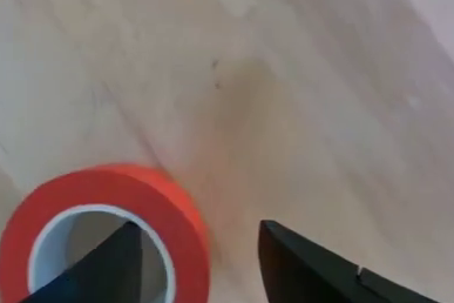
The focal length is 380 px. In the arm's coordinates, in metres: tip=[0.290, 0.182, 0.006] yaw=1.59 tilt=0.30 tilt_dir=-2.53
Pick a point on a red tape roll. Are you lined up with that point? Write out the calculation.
Red tape roll: at (129, 190)
Where the gripper would land: (210, 241)
Offset right in the image ≈ -0.021 m
Offset up in the image ≈ 0.015 m
Image right, in the arm's axes = (cos(yaw), sin(yaw)) = (cos(1.59), sin(1.59)) = (-0.019, 1.000)
Image up, in the arm's axes = (-sin(yaw), cos(yaw)) = (-1.000, -0.019)
Move = offset right × image right + offset up × image up = -0.021 × (-0.019, 1.000) + 0.015 × (-1.000, -0.019) = (-0.015, -0.021) m
Goal = tip + move = (0.290, 0.182) + (-0.015, -0.021) = (0.275, 0.161) m
Distance to move = √((-0.015)² + (-0.021)²) = 0.026 m
Lined up (within 0.02 m)? 0.026 ≥ 0.02, so no
